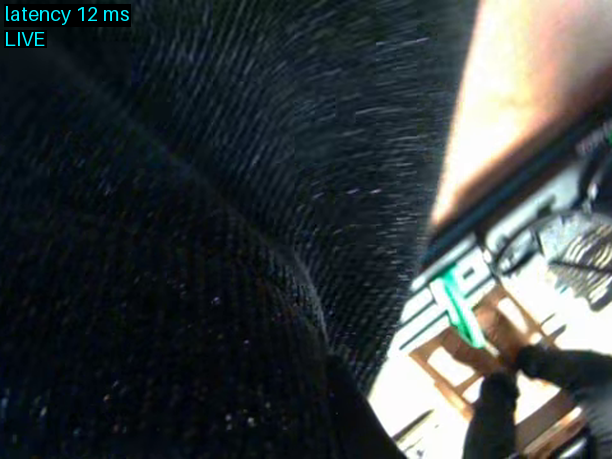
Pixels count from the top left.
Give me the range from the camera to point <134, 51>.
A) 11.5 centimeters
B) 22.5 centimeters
A)

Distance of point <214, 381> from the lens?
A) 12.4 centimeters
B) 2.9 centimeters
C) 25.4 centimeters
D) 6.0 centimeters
D)

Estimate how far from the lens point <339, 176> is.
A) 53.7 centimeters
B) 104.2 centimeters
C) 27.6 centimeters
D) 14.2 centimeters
D)

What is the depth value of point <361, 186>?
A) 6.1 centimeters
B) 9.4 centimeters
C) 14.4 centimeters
C)

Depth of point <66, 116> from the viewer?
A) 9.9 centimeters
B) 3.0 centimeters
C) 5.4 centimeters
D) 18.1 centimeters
A)

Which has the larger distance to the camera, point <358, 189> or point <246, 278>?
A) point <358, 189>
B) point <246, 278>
A)

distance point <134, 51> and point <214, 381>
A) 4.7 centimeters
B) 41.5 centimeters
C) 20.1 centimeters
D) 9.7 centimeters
D)

